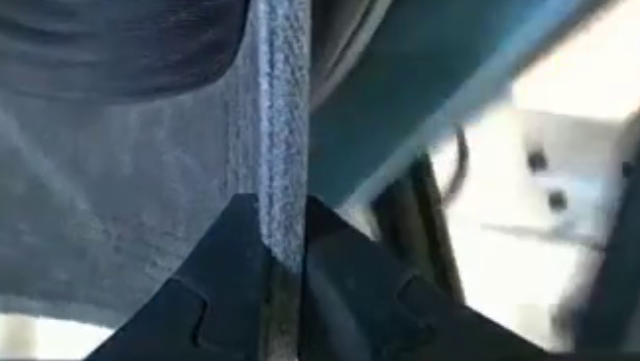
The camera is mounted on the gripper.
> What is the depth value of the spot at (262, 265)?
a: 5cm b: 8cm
b
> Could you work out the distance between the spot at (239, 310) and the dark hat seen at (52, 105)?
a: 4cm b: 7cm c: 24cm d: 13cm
d
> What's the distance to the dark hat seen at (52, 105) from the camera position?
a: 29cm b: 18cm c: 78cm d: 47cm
b
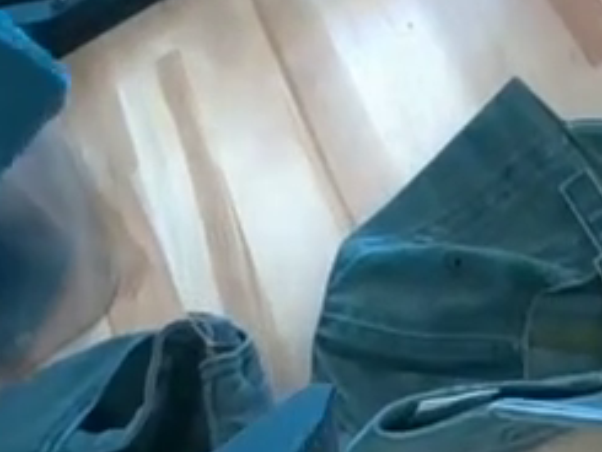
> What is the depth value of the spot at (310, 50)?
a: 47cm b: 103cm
a
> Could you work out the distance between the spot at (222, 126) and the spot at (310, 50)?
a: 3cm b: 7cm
b
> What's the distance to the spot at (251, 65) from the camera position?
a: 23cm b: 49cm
b
